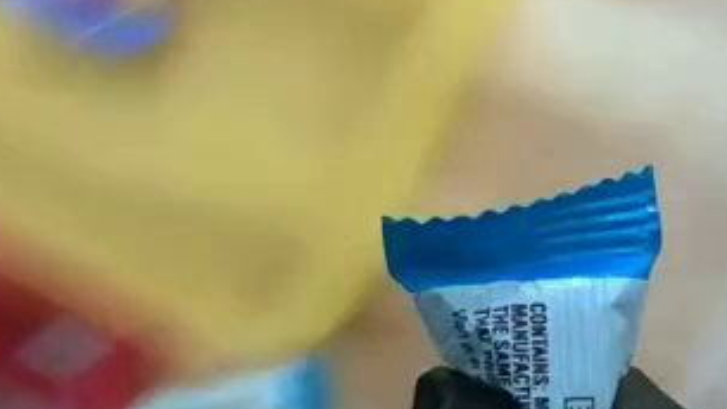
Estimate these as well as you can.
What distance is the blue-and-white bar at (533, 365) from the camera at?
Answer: 90 millimeters.
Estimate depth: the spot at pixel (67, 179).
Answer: 322 millimeters.
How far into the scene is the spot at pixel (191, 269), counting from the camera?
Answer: 294 millimeters.
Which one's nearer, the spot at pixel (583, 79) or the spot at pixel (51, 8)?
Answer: The spot at pixel (583, 79).
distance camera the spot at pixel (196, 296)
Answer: 290 millimeters.
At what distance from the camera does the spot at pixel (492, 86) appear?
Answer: 282 millimeters.
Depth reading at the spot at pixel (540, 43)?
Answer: 282 millimeters.
